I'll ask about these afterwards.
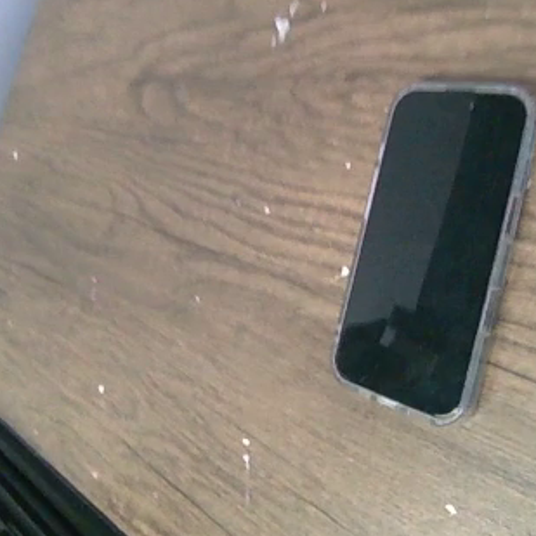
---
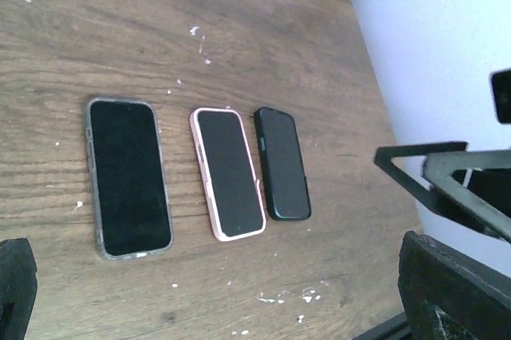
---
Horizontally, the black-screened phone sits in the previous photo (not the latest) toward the right.
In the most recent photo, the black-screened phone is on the left.
